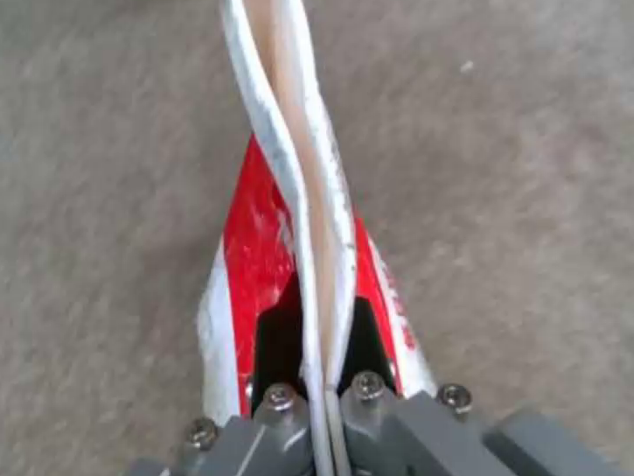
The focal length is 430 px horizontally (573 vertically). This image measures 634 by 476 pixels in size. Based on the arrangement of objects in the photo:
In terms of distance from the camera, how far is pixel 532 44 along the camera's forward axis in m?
0.261

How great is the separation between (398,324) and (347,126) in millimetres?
115

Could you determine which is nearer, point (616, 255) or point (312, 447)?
point (312, 447)

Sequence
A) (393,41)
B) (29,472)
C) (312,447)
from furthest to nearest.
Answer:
(393,41)
(29,472)
(312,447)

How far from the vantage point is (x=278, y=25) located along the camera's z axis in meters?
0.123

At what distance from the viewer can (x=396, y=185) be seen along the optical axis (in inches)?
7.91

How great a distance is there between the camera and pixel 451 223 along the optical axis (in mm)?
198

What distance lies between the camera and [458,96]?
23.3cm

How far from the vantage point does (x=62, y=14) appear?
211 millimetres

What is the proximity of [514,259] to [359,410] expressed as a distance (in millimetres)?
135

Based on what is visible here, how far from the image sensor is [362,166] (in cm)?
20.2

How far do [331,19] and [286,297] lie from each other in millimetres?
169

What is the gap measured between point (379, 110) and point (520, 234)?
79 mm

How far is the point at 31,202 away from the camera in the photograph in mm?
167

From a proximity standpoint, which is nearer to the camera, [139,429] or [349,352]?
[349,352]

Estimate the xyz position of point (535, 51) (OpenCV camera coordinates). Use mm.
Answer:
(128, -83, 259)

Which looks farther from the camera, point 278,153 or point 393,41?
point 393,41

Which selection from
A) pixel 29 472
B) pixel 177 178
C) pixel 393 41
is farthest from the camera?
pixel 393 41

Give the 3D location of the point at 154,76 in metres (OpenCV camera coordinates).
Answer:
(-0.080, -0.060, 0.204)

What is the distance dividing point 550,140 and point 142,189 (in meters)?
0.203

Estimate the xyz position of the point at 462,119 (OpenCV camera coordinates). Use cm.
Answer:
(7.4, -4.6, 22.6)

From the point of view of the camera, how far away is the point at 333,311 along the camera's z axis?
0.102 m

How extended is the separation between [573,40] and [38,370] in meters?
0.308
